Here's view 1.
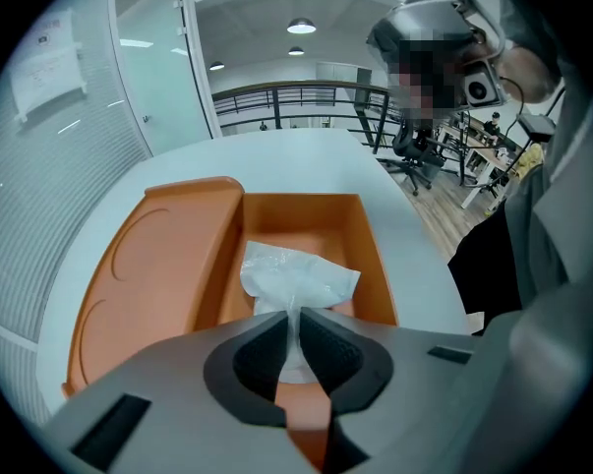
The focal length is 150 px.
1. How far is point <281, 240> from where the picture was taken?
16.6 centimeters
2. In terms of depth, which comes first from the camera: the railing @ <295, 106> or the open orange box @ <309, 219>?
The open orange box
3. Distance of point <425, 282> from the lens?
13.6 centimeters
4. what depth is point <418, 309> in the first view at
12.0 centimeters
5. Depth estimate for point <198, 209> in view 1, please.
11.7 centimeters
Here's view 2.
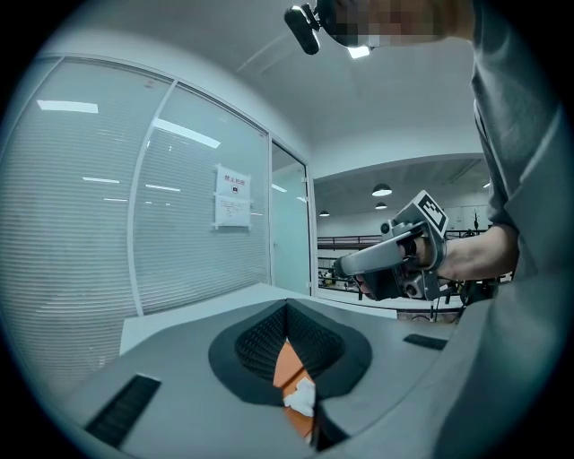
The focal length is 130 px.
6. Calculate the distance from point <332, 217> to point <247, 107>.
532.5 centimeters
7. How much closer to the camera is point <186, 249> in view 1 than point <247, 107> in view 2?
103.6 centimeters
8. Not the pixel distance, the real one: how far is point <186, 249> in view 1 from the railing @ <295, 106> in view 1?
352.8 centimeters
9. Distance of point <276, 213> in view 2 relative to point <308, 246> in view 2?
83.4 centimeters
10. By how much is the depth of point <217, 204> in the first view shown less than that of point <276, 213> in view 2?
139.1 centimeters
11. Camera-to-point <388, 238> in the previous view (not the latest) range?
17.5 centimeters
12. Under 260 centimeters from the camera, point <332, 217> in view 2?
No
